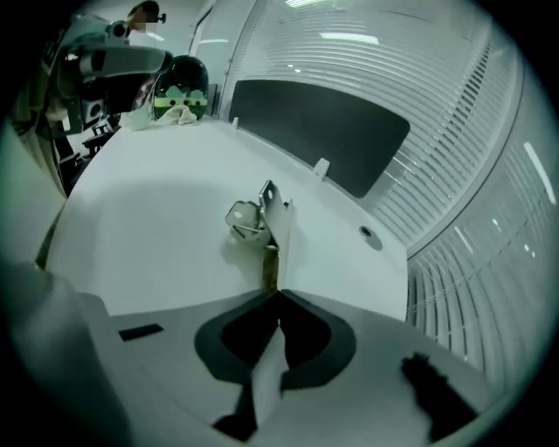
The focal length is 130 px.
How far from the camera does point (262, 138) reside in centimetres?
49.7

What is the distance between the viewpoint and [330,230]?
8.82 inches

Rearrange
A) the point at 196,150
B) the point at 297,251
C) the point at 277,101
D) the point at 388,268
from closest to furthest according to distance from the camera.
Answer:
the point at 297,251 → the point at 388,268 → the point at 196,150 → the point at 277,101

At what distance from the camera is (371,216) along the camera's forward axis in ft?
1.13

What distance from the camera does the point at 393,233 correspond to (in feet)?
1.04

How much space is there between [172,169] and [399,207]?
54.0 cm

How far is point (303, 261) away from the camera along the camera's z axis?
6.25 inches

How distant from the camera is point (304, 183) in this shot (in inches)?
12.68

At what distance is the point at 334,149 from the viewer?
1.087ft

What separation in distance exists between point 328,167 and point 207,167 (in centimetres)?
32.1

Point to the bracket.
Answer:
(261,217)

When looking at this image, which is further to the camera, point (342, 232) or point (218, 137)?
point (218, 137)

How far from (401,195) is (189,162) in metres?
0.52

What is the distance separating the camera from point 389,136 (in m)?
0.22

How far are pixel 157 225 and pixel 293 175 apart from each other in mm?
305

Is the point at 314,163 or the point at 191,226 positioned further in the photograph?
the point at 314,163

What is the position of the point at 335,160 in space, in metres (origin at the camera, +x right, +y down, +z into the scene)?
(0.158, -0.177, 0.341)

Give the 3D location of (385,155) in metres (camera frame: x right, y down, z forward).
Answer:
(0.251, -0.159, 0.246)
